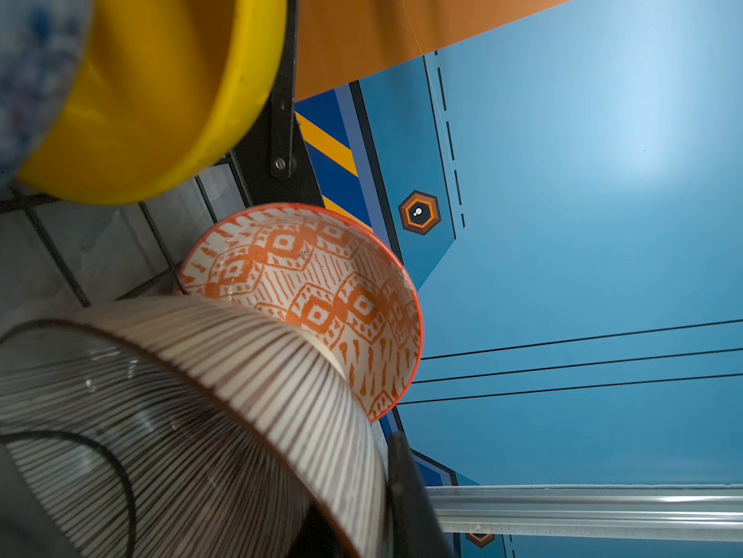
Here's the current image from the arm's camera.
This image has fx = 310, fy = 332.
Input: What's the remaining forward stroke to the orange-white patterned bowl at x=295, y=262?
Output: Roughly 10.3 cm.
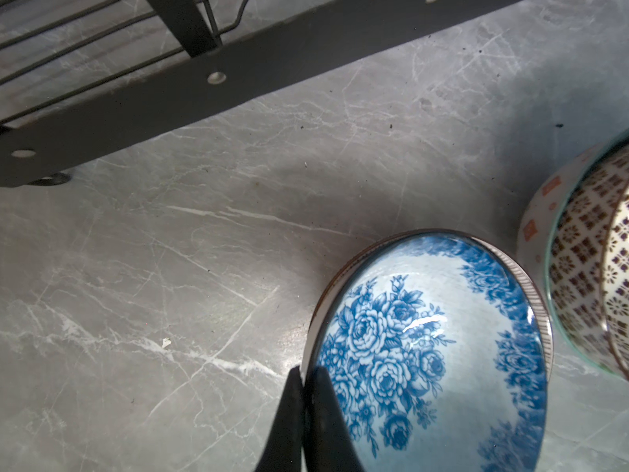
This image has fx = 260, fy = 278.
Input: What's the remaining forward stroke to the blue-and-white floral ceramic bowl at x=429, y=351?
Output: Roughly 4.5 cm.
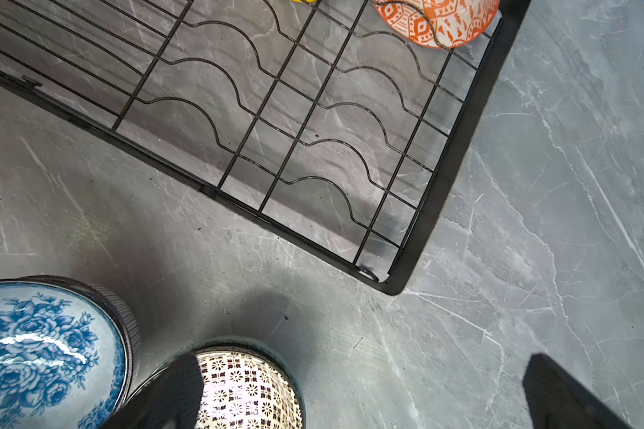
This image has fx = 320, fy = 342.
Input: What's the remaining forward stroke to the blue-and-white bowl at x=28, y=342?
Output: Roughly 8.7 cm.
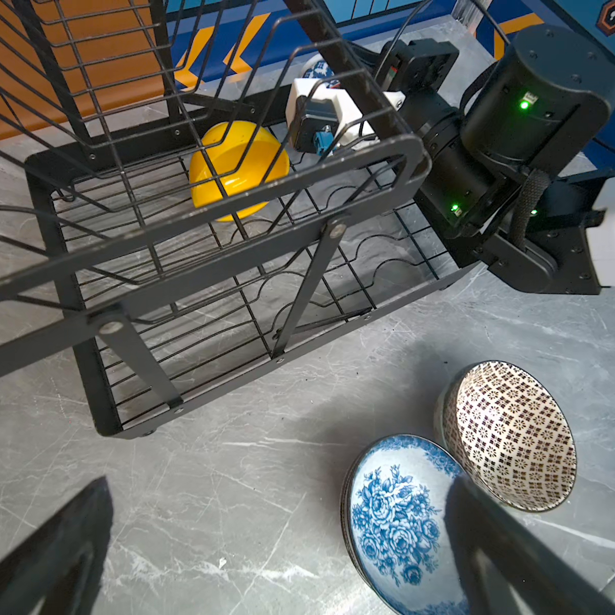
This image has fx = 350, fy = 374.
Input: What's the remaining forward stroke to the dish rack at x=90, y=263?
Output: Roughly 3.5 cm.
